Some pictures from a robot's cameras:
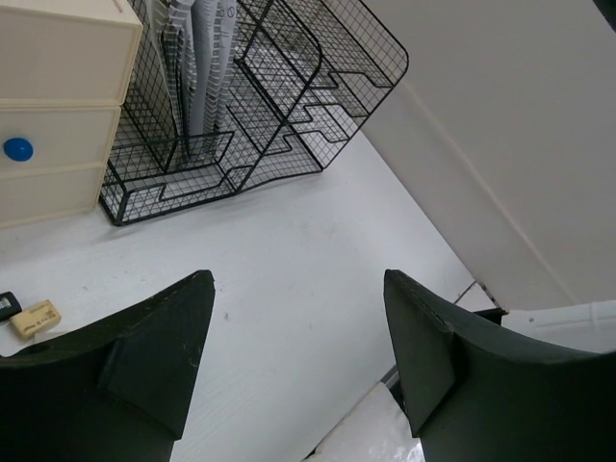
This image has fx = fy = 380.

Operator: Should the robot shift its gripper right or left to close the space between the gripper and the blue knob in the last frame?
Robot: left
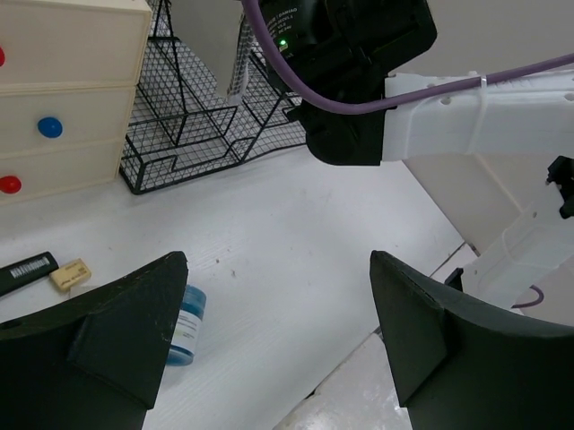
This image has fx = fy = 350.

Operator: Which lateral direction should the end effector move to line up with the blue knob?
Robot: left
